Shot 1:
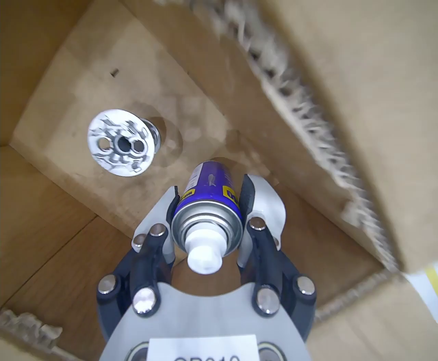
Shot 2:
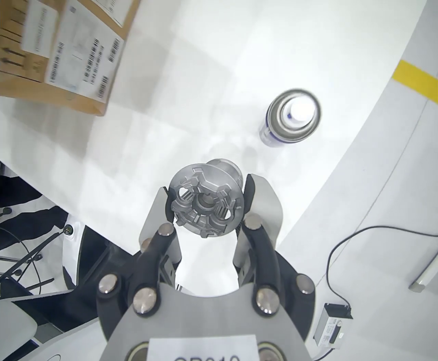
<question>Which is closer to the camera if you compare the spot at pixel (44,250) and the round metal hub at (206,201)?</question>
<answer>The round metal hub at (206,201).</answer>
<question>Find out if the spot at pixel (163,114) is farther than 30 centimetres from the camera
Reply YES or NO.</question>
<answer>NO.</answer>
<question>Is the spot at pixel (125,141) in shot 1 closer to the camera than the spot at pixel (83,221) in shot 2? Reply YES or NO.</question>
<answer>YES.</answer>
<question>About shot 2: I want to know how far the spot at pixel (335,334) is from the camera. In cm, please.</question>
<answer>Around 75.6 centimetres.</answer>
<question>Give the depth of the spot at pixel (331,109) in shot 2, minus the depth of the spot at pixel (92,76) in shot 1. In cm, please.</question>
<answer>3.5 centimetres.</answer>
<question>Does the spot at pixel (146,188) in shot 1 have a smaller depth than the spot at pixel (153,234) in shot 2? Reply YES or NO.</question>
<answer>NO.</answer>
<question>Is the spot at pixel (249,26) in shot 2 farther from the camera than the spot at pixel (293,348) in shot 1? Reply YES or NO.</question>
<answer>YES.</answer>
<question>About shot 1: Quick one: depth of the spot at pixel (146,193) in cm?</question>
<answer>Around 22.2 centimetres.</answer>
